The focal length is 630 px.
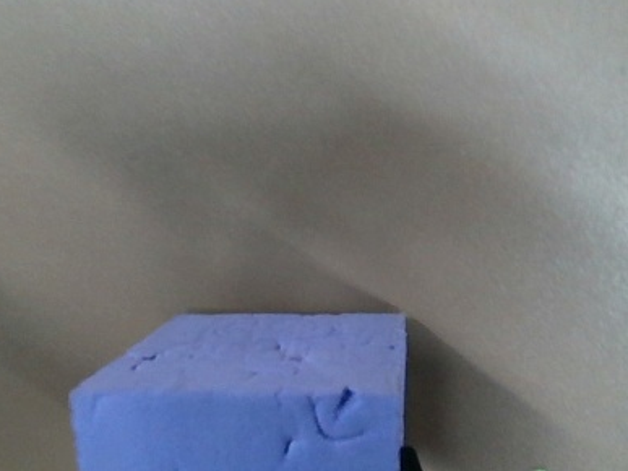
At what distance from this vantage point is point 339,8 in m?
0.161

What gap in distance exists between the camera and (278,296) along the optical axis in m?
0.174

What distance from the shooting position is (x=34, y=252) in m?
0.190

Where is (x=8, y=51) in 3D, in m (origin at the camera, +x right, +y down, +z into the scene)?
(-0.090, -0.054, 0.184)

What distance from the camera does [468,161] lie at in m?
0.159

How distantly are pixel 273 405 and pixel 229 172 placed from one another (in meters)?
0.079

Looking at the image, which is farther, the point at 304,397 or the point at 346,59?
the point at 346,59

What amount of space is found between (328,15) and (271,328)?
0.267ft

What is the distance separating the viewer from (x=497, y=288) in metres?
0.161

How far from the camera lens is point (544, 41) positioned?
0.151 m

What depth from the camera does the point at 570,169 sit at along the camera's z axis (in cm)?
15.3

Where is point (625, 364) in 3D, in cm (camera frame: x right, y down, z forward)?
(7.7, 3.2, 15.6)

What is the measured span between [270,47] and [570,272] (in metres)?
0.096

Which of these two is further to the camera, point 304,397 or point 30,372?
point 30,372

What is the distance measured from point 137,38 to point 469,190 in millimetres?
100

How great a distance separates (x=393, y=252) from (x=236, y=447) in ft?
0.233

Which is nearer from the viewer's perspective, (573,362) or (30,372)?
(573,362)

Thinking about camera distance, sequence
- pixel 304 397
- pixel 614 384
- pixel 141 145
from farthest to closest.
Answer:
pixel 141 145
pixel 614 384
pixel 304 397

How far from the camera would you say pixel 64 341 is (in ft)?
0.627

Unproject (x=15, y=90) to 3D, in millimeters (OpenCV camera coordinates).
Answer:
(-89, -43, 185)

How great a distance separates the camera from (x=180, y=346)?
0.144 m

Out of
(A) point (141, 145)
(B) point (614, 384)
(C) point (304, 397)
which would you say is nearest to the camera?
(C) point (304, 397)

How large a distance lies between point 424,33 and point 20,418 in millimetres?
168
